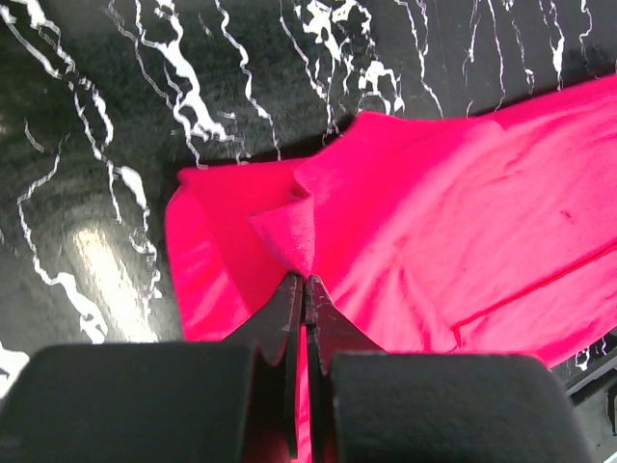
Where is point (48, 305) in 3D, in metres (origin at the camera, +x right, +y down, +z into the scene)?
(-0.156, 0.042, 0.222)

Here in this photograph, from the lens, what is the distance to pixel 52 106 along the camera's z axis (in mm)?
204

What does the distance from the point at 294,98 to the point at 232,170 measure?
65 mm

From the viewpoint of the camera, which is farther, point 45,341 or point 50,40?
point 45,341

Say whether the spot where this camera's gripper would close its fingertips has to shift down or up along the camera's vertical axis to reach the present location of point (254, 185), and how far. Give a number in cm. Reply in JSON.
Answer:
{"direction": "up", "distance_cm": 5.0}

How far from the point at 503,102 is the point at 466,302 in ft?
0.586

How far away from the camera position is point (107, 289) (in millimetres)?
232

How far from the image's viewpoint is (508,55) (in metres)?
0.313

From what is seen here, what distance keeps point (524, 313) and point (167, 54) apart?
38.4 centimetres

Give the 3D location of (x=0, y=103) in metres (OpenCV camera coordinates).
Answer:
(-0.163, -0.069, 0.196)

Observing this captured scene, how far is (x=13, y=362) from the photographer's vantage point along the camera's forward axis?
0.724 ft

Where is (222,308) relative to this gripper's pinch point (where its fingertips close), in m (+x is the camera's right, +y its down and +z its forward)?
(-0.056, 0.029, 0.097)

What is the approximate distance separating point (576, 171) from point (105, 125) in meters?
0.413

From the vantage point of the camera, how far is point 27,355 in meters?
0.223

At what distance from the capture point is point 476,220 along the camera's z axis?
330 millimetres

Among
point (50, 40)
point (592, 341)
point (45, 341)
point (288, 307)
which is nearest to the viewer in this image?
point (288, 307)

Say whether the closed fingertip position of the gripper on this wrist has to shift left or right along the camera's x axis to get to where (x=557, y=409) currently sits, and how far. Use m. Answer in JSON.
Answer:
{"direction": "right", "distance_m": 0.023}

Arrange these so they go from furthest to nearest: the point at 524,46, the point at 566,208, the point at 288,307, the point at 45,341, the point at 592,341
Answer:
the point at 592,341 > the point at 566,208 > the point at 524,46 > the point at 45,341 > the point at 288,307

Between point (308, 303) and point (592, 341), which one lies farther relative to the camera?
point (592, 341)

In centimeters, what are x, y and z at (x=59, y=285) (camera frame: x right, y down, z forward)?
(-15.0, 3.0, 22.2)

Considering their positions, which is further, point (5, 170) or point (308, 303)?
point (5, 170)

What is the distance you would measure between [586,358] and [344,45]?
45.3 centimetres

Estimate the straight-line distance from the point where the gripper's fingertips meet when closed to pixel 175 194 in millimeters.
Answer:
128

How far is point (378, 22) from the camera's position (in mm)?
264

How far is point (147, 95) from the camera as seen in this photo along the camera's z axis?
220mm

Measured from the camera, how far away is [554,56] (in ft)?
1.089

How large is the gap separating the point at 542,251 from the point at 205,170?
33.1cm
